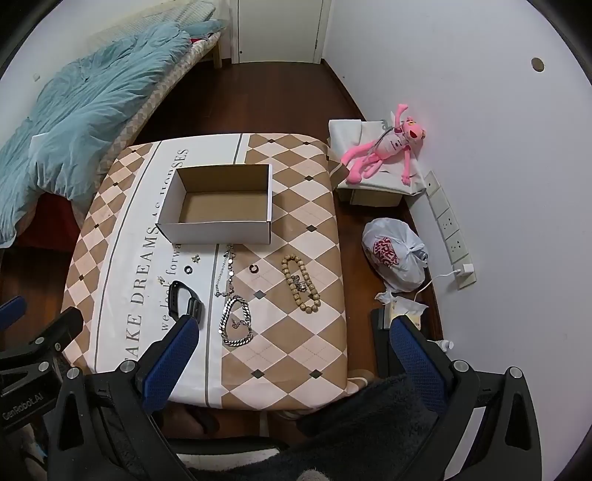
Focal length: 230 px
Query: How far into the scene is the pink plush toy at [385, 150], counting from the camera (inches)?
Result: Approximately 32.1 inches
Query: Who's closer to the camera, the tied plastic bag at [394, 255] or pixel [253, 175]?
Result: Pixel [253, 175]
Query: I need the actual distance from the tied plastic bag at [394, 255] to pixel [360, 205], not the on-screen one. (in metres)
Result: Approximately 0.289 metres
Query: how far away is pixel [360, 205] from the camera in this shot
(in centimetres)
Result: Approximately 89.1 centimetres
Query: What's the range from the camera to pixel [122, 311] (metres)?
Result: Approximately 0.302 metres
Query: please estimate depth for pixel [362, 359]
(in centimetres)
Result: Approximately 71.1 centimetres
